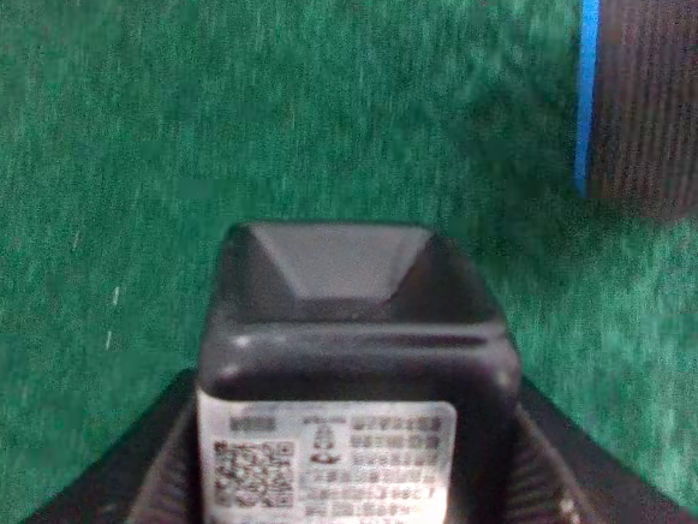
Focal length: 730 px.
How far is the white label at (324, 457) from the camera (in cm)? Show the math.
True span ≈ 3.1 cm
Opposite edges: (201, 457), (451, 457)
Apparent span = 451 - 201 = 250 px
Distance = focal length * true span / apparent span = 730 * 3.1 / 250 = 9.1 cm
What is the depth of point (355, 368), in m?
0.09
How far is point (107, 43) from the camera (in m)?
0.26
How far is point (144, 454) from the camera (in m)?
0.09
